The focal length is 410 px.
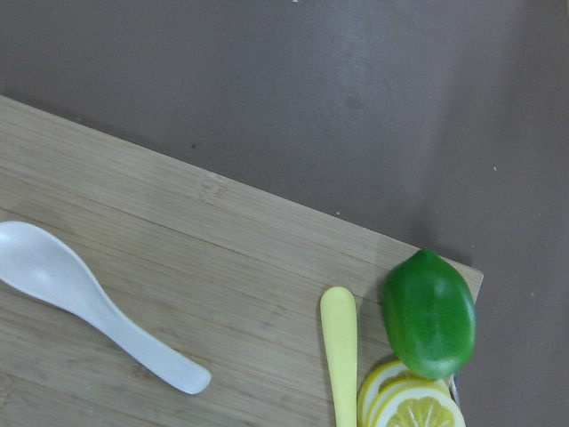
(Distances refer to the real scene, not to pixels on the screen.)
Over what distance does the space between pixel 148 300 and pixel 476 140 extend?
246 mm

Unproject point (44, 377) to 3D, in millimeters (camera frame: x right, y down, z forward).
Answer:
(-144, 98, 243)

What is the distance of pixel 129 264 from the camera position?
0.824ft

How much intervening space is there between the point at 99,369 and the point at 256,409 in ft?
0.321

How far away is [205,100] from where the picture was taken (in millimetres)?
275

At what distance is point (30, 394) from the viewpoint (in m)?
0.242

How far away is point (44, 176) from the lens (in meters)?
0.249

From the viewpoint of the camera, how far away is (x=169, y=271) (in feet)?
0.830

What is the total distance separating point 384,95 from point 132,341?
22.6 cm

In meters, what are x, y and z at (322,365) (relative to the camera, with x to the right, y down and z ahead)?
(0.023, 0.096, 0.257)

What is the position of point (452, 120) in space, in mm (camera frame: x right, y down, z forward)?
(118, -65, 290)

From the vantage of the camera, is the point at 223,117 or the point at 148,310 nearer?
the point at 148,310

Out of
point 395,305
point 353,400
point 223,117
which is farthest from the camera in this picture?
point 223,117

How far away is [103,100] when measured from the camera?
0.269 meters

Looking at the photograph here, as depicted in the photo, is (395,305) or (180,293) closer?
(395,305)

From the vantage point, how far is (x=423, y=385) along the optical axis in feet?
0.813

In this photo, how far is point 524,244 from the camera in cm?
29.0

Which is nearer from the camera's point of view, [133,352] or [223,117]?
[133,352]

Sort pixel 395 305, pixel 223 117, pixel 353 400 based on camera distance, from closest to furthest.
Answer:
pixel 395 305 → pixel 353 400 → pixel 223 117

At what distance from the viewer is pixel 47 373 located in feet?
0.799

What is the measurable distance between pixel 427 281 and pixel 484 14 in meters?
0.206

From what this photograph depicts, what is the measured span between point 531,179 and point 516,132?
0.035 m

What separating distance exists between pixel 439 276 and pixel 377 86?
5.44 inches
